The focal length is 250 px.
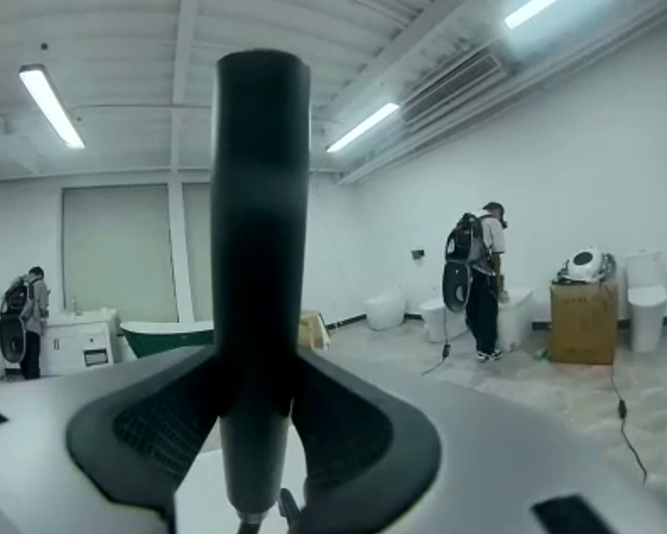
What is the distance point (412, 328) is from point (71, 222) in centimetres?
535.6

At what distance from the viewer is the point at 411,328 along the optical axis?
404.1 cm

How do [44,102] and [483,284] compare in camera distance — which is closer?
[44,102]

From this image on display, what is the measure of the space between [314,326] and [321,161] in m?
2.99

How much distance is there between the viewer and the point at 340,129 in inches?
125.62

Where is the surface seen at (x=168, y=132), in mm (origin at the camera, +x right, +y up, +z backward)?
(-1958, 1623, -2380)

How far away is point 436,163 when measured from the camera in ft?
11.84

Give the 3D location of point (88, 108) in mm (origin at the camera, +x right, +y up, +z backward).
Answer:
(-2277, 1481, -1407)

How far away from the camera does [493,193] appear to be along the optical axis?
3083 millimetres

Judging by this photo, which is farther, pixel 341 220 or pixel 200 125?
pixel 341 220

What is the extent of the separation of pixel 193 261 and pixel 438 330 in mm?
3491

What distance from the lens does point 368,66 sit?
2.11 m

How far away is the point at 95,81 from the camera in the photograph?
1.21 metres

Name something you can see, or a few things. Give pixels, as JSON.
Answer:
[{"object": "handle", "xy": [264, 220]}]

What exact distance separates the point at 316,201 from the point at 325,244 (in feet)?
2.55

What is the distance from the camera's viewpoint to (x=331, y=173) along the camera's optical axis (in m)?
4.76

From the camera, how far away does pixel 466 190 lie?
3360 millimetres

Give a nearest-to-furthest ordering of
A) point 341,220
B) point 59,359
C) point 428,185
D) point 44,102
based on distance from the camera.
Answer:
point 44,102 < point 59,359 < point 428,185 < point 341,220
